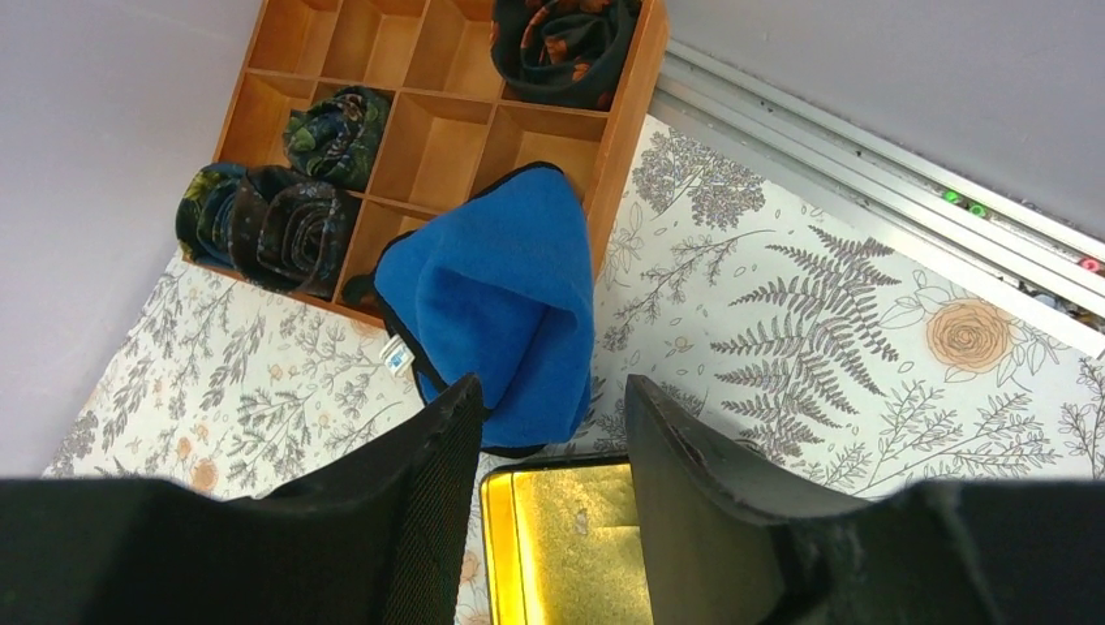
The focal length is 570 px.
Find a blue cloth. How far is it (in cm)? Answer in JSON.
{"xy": [485, 283], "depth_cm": 31.6}
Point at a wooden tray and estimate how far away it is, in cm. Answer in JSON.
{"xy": [508, 129], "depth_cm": 40.2}
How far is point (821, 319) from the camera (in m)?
0.34
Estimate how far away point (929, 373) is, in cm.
31.8
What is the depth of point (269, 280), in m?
0.42
